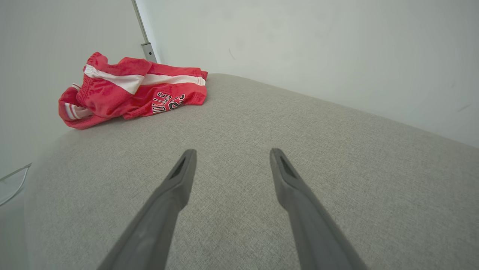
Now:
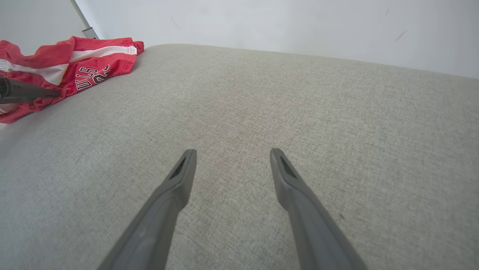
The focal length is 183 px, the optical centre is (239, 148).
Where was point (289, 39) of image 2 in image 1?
[345, 89]
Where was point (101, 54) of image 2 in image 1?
[174, 81]
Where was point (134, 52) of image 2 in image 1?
[203, 83]
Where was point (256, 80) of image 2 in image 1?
[336, 142]
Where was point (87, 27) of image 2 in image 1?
[145, 41]
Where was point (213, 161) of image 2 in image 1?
hidden
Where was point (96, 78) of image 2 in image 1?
[172, 105]
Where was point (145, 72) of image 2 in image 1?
[218, 108]
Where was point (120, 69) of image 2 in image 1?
[193, 101]
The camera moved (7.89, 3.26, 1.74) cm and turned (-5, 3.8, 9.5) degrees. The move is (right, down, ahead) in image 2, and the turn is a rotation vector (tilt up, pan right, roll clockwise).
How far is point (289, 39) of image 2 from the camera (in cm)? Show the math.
In image 1: (345, 89)
Lens distortion: small
With the camera's turn undone = (345, 89) rotated by (5, -3.8, -9.5) degrees = (321, 57)
Parallax in x = 321 − 289 = 32 px
Pixels from centre = 321 − 239 = 82 px
Depth = (focal length × move right − pixels from centre × move ahead) / parallax = (183 × 7.89 − 82 × 1.74) / 32 = (1443.87 − 142.68) / 32 = 1301.19 / 32 = 40.7 cm
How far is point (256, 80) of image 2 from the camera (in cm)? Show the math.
In image 1: (336, 142)
Lens distortion: small
With the camera's turn undone = (336, 142) rotated by (5, -3.8, -9.5) degrees = (318, 112)
Parallax in x = 318 − 256 = 62 px
Pixels from centre = 318 − 239 = 79 px
Depth = (focal length × move right − pixels from centre × move ahead) / parallax = (183 × 7.89 − 79 × 1.74) / 62 = (1443.87 − 137.46) / 62 = 1306.41 / 62 = 21.1 cm
